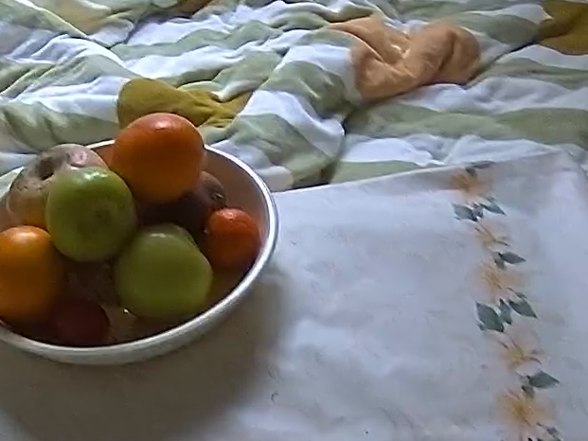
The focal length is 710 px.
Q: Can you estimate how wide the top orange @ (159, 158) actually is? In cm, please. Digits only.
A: 5.0
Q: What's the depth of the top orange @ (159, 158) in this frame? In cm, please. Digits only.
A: 38.4
